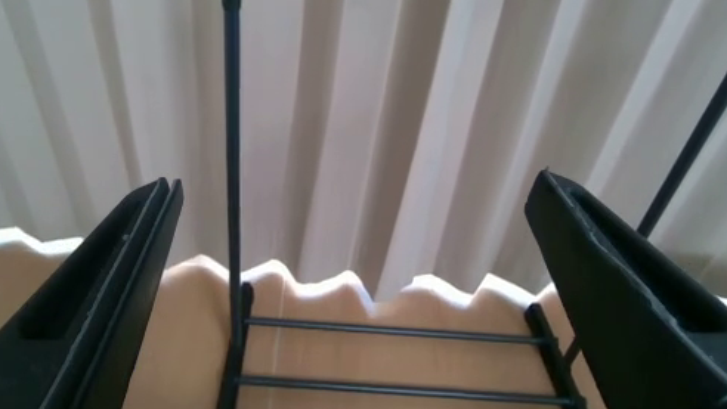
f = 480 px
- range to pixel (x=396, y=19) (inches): 36.6
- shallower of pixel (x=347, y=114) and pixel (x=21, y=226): pixel (x=347, y=114)
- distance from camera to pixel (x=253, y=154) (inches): 42.3
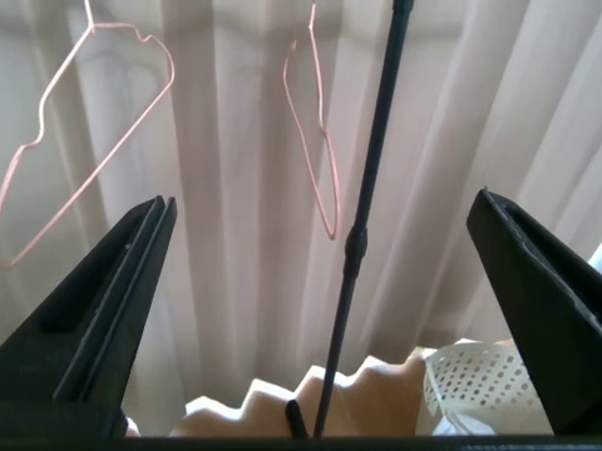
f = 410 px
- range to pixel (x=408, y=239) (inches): 41.7
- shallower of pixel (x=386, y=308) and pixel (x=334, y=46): pixel (x=334, y=46)
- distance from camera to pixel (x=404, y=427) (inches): 50.3
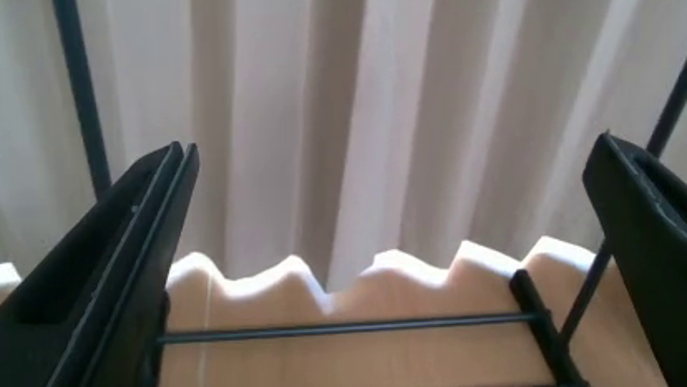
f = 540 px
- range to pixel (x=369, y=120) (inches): 34.6
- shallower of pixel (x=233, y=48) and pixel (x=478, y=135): pixel (x=233, y=48)
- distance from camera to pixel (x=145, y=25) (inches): 32.1
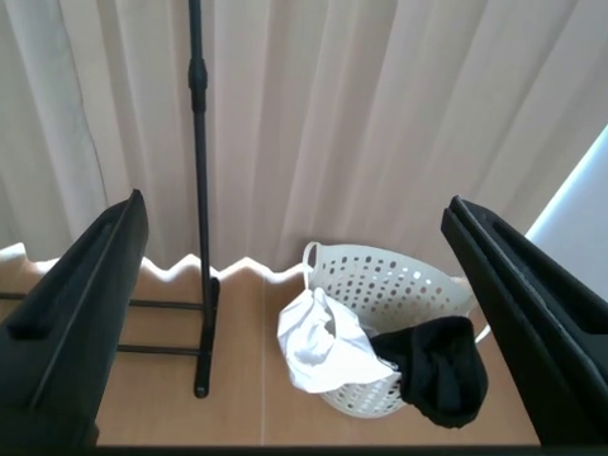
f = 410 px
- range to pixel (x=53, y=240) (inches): 49.6
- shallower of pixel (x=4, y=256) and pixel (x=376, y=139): pixel (x=376, y=139)
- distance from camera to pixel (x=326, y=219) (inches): 51.7
